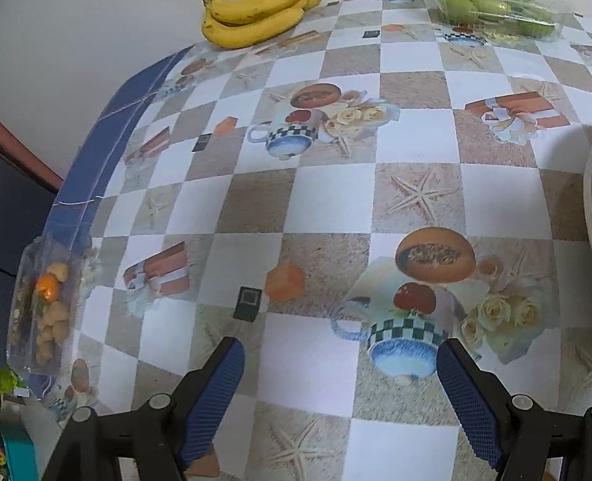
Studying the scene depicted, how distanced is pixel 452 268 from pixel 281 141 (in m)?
0.188

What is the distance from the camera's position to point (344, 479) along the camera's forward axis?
0.459 ft

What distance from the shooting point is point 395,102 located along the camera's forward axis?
245mm

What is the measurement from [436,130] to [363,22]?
24.1 cm

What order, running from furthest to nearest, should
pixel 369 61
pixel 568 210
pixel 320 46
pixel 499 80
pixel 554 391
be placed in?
pixel 320 46, pixel 369 61, pixel 499 80, pixel 568 210, pixel 554 391

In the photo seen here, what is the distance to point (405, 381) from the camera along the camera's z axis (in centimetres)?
15.6

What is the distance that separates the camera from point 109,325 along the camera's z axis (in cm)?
27.1

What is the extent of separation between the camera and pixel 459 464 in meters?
0.120

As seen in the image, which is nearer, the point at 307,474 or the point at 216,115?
the point at 307,474

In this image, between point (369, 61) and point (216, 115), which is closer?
point (369, 61)

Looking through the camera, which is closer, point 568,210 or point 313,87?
point 568,210

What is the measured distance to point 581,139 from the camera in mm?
162

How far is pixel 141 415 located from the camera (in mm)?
65

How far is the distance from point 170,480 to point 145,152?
41.4cm

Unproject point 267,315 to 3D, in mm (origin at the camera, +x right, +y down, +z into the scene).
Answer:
(-21, 52, 207)

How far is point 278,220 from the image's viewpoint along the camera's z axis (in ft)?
0.777

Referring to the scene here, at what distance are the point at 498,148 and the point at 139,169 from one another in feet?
1.334

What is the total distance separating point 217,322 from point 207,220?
9.6cm

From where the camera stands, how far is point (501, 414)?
0.057 m

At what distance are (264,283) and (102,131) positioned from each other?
559 millimetres

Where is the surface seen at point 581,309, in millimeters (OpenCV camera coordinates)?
(184, 43, 124)

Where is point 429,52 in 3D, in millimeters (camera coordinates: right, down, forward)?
(137, -212, 260)

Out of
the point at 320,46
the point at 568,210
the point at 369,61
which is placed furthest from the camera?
the point at 320,46
